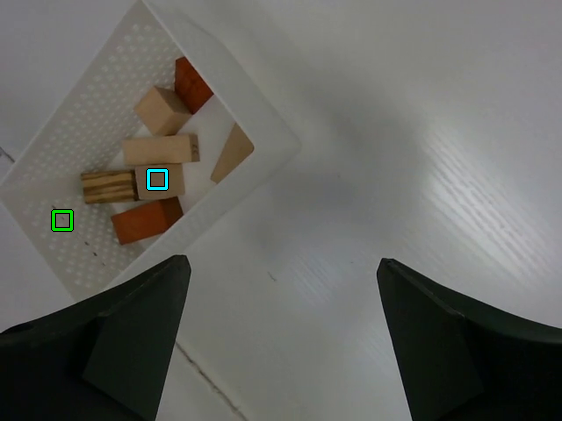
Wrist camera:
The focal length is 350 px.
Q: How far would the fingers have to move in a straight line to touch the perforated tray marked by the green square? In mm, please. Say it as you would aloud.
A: two hundred forty-seven millimetres
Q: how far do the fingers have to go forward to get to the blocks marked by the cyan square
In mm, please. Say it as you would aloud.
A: one hundred forty-three millimetres
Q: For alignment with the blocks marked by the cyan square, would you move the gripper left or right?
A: left
